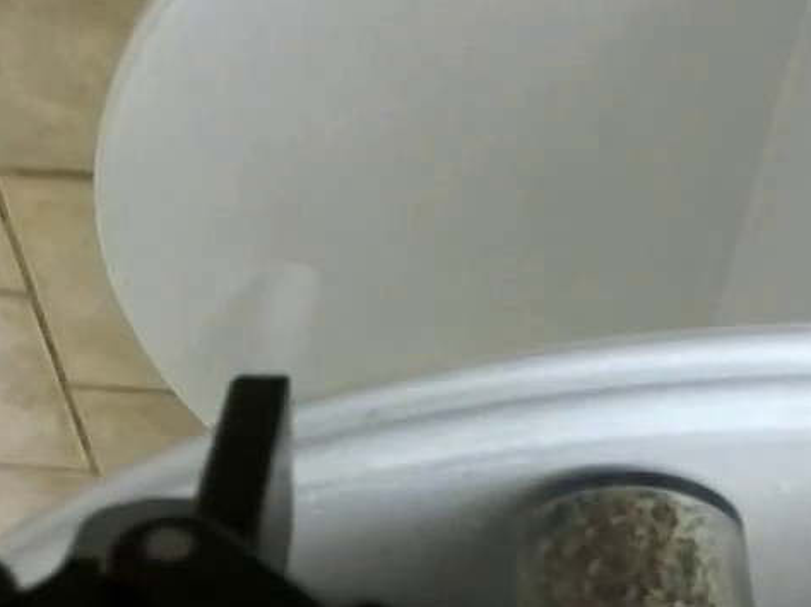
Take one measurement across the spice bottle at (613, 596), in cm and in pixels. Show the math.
Physical size ≈ 4.3 cm
Edge pixels: (516, 604), (748, 585)
Apparent size = sqrt((748 - 516)^2 + (604 - 585)^2) = 233 px
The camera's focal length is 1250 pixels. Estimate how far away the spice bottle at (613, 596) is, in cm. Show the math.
Depth = focal length * physical size / apparent size = 1250 * 4.3 / 233 = 23.1 cm
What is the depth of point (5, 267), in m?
1.206
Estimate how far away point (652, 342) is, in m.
0.238
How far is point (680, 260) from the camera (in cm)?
57.1
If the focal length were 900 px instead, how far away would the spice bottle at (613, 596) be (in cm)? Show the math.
Depth = focal length * physical size / apparent size = 900 * 4.3 / 233 = 16.6 cm
